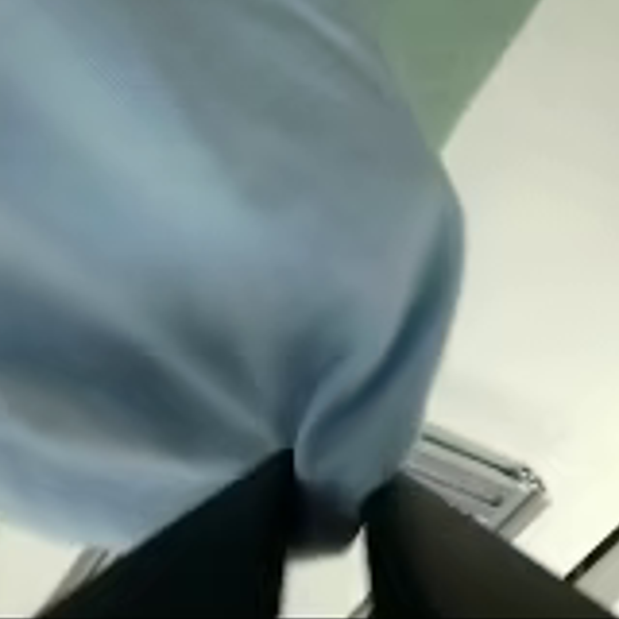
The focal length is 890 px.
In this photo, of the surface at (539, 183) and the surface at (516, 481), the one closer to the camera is the surface at (539, 183).
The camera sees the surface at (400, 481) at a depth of 145 millimeters.
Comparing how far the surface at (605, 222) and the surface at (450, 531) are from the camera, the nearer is the surface at (450, 531).
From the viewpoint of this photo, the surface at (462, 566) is 113 millimeters away.
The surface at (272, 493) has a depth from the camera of 143 millimeters.
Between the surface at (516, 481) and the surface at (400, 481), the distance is 246 millimeters.
